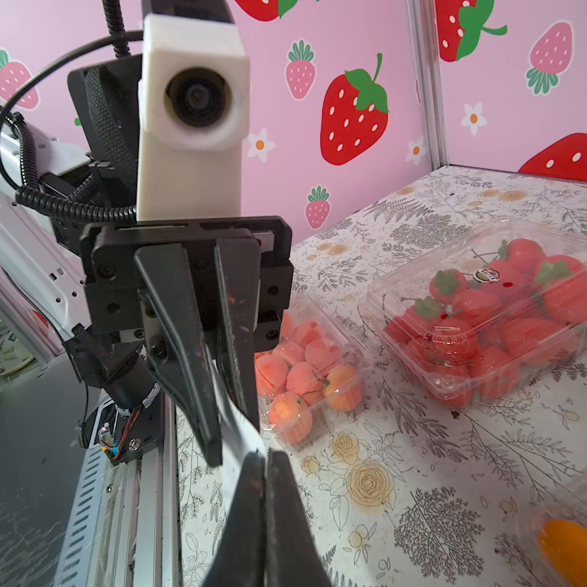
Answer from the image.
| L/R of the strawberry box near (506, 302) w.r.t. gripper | right |
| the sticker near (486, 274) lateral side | right |
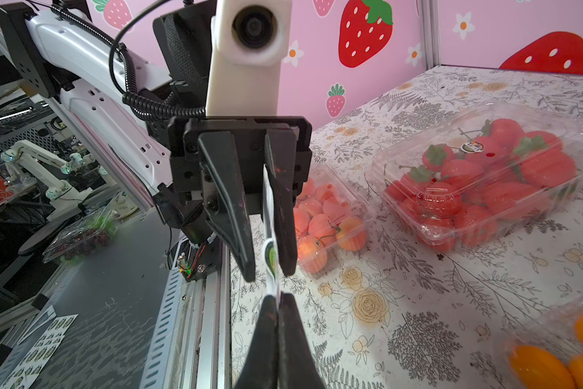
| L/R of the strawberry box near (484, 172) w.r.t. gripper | right |
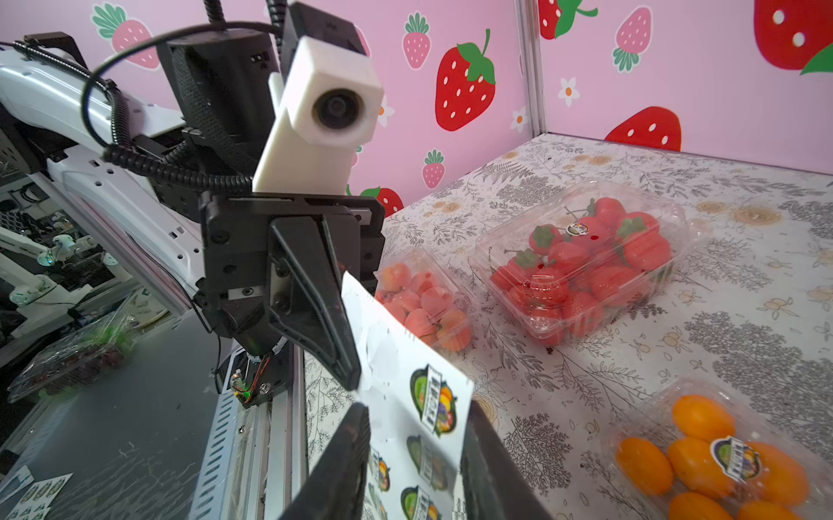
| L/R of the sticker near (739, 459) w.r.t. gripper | right |
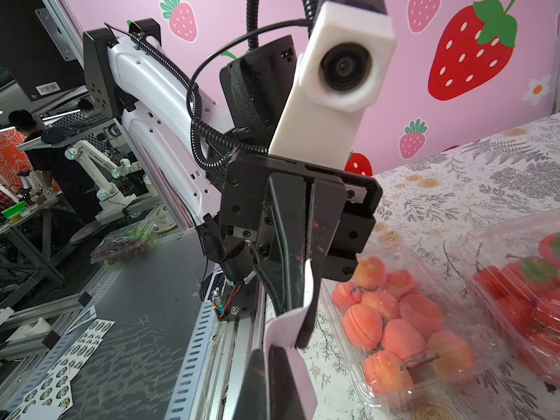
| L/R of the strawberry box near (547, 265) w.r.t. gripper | right |
